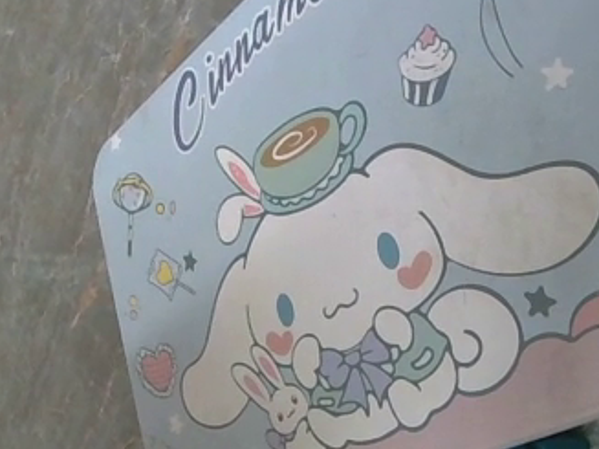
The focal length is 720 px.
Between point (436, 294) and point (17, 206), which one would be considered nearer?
point (436, 294)

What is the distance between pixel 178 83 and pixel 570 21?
0.120 m

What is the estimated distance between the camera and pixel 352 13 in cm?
16.6

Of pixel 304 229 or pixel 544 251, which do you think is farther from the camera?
pixel 304 229

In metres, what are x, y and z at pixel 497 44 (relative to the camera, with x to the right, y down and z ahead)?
(0.038, -0.035, 0.138)

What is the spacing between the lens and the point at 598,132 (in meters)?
0.122

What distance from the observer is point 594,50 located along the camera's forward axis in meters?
0.123

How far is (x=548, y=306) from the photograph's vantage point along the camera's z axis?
12.6cm

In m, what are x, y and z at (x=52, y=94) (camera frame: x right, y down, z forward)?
(-0.146, -0.077, 0.442)

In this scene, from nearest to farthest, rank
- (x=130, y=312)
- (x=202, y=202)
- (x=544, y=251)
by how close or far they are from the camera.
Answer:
(x=544, y=251)
(x=202, y=202)
(x=130, y=312)

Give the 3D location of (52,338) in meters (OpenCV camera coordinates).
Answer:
(-0.141, 0.066, 0.420)

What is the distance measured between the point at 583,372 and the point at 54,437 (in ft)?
1.173

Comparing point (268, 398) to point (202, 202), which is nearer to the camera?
point (268, 398)

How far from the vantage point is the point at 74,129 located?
42.0 centimetres

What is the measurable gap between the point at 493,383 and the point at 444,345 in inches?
0.52

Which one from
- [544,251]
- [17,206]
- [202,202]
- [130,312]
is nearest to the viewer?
[544,251]

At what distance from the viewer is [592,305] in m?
0.120

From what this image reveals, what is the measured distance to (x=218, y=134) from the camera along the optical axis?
0.648ft

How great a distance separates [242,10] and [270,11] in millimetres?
11

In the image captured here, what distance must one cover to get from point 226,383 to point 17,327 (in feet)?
1.003

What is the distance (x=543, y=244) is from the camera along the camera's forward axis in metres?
0.128

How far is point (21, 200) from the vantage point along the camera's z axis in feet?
1.518

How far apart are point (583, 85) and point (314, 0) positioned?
7.5 cm
